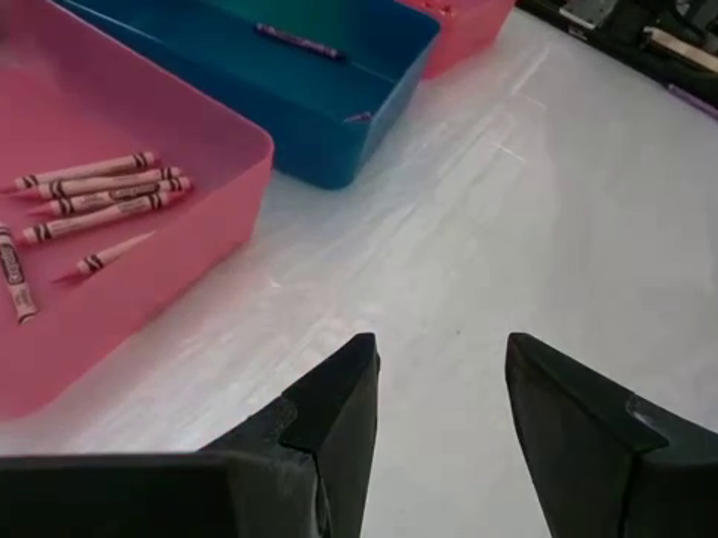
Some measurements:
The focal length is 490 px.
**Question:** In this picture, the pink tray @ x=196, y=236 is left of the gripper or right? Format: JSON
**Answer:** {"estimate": "left"}

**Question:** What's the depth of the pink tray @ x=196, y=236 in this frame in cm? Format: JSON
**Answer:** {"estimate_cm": 24.5}

